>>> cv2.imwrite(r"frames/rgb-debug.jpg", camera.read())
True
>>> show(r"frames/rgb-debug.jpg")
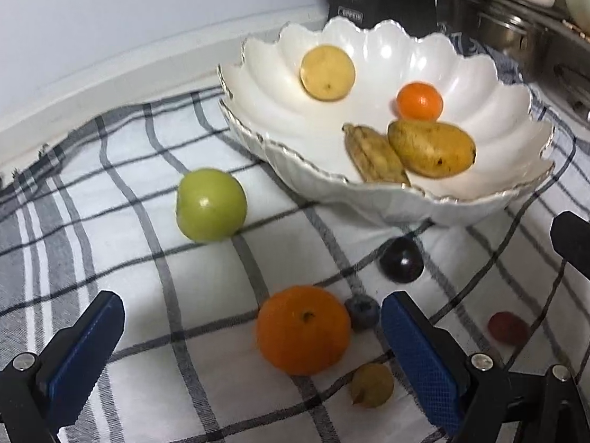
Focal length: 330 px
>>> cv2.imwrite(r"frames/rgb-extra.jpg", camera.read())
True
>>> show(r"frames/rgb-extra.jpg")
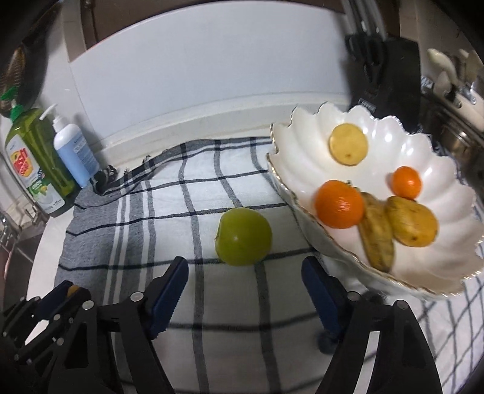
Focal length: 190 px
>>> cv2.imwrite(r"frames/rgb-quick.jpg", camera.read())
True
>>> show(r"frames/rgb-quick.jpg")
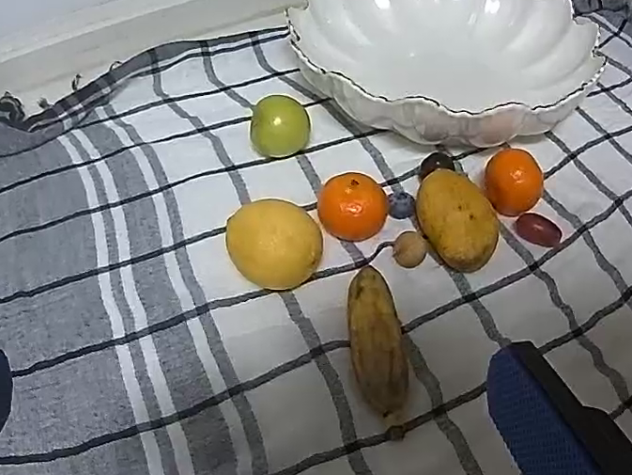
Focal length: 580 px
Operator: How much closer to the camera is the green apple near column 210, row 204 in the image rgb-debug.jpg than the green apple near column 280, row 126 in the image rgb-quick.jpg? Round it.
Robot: 24 cm
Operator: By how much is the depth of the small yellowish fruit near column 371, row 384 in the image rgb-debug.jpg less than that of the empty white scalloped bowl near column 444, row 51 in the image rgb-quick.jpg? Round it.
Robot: 42 cm
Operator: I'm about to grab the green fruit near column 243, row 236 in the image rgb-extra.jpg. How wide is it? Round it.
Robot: 4 cm
